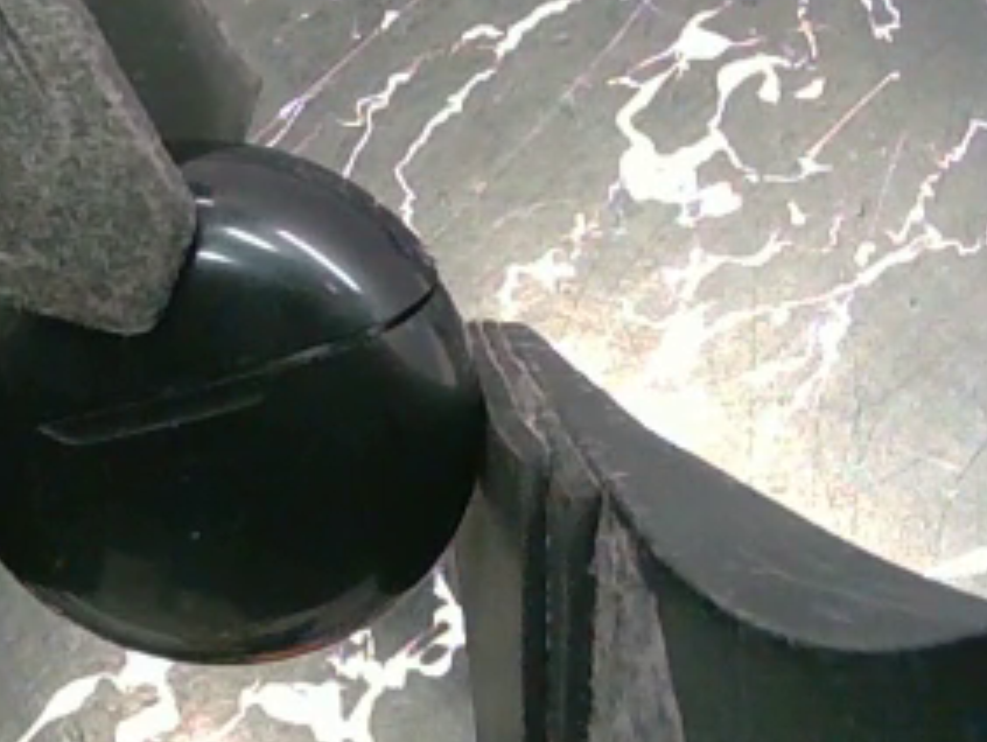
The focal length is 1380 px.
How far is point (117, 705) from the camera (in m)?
0.274
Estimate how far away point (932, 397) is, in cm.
26.7
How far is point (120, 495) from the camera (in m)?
0.116
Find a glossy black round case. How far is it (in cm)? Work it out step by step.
Pixel: (190, 386)
Edges: (18, 579), (433, 263)
Size in pixels = sqrt((433 - 18)^2 + (579 - 263)^2) = 522 px
Physical size ≈ 4.6 cm
Distance = focal length * physical size / size in pixels = 1380 * 4.6 / 522 = 12.2 cm
